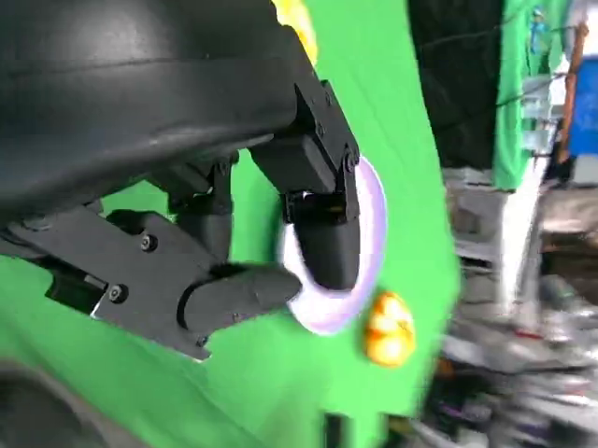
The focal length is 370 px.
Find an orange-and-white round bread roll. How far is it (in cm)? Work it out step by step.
Position in the image: (391, 330)
Endpoints: (390, 293), (390, 366)
Span in pixels = 366 − 293 = 73 px
True span ≈ 10.2 cm
Depth = focal length × true span / span in pixels = 370 × 10.2 / 73 = 51.7 cm
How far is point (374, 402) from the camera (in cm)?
57.5
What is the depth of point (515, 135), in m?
0.920
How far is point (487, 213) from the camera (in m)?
3.136
